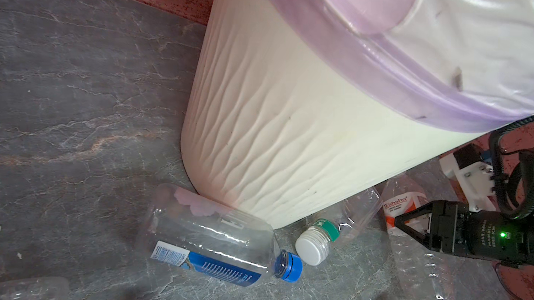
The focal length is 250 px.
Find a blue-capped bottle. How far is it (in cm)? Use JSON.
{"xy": [197, 235], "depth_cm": 23.1}
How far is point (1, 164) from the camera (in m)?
0.239
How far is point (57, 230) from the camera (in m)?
0.238
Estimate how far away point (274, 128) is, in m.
0.183
